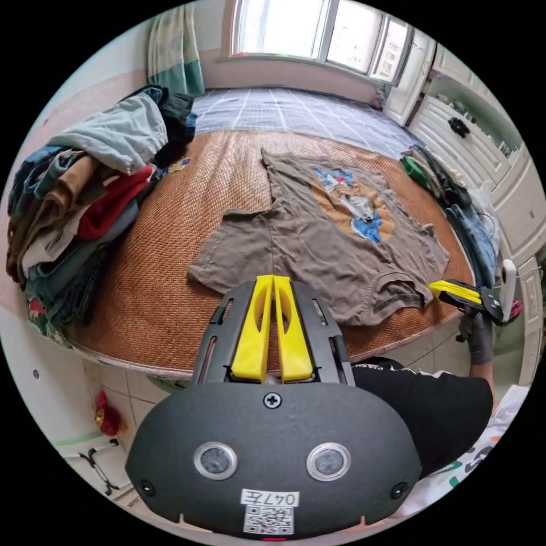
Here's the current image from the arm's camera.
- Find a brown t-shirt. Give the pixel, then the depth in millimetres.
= x=307, y=250, 820 millimeters
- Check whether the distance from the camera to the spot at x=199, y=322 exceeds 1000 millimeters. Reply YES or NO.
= NO.
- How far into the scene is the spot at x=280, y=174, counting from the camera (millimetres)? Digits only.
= 1052
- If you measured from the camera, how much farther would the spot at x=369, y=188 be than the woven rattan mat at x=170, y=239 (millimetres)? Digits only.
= 394
